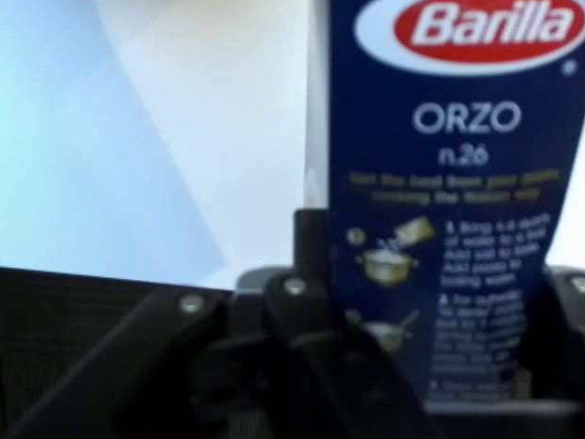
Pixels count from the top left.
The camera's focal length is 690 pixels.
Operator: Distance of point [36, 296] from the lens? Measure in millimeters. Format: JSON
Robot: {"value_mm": 949}
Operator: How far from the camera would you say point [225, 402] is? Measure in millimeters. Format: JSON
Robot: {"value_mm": 121}
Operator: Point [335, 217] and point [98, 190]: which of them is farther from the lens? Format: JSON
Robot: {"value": "point [98, 190]"}
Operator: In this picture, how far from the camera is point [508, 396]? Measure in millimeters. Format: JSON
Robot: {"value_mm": 136}
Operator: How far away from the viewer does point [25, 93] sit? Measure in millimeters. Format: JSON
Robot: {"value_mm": 299}
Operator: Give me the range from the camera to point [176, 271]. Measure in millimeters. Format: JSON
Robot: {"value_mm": 324}
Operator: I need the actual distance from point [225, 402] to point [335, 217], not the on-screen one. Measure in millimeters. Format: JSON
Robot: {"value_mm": 39}
